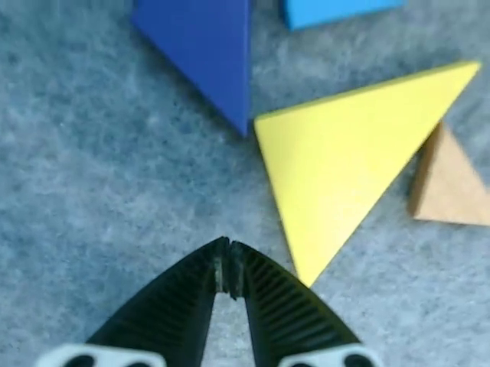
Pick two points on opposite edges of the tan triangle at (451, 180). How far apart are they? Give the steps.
Real size ≈ 2.9 cm
Edges: (448, 222), (456, 139)
Size in the image = sqrt((456 - 448)^2 + (222 - 139)^2) = 83 px
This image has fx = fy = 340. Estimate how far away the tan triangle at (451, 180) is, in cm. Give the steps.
Depth = focal length * real size / size in the image = 340 * 2.9 / 83 = 11.9 cm
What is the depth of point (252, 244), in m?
0.135
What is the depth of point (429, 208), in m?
0.118
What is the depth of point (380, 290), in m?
0.143
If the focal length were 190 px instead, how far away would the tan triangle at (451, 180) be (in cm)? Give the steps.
Depth = focal length * real size / size in the image = 190 * 2.9 / 83 = 6.6 cm
